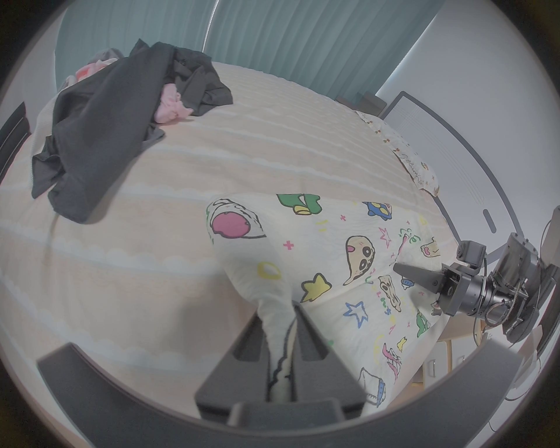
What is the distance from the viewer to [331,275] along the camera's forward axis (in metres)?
0.101

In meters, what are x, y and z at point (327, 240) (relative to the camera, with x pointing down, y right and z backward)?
(0.013, 0.037, -0.113)

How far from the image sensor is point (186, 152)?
174 mm

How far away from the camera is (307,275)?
0.312 feet

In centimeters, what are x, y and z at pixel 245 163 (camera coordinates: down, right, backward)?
(-8.5, -4.8, -20.1)

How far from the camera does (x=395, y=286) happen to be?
0.146 m

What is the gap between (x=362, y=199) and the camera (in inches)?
10.68

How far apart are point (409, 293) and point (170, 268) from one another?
0.271 m

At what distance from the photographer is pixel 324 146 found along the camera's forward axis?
327mm

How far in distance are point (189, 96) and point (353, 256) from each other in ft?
1.200

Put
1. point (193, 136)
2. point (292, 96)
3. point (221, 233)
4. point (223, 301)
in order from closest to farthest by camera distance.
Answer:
point (221, 233) → point (223, 301) → point (193, 136) → point (292, 96)

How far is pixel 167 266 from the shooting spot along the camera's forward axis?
108mm

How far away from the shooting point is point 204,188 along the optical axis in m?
0.158

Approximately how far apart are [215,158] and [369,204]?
205mm

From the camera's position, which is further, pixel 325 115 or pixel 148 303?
pixel 325 115

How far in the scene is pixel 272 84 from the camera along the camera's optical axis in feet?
1.826

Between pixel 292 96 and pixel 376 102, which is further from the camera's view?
pixel 376 102

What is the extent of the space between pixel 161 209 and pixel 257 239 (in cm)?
11.6

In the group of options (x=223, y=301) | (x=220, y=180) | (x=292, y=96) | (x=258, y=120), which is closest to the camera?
(x=223, y=301)

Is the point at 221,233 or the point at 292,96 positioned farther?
the point at 292,96

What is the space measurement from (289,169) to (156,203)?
0.611ft

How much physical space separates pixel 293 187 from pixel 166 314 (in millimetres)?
204

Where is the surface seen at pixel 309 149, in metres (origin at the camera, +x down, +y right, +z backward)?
(-0.156, 0.064, -0.292)
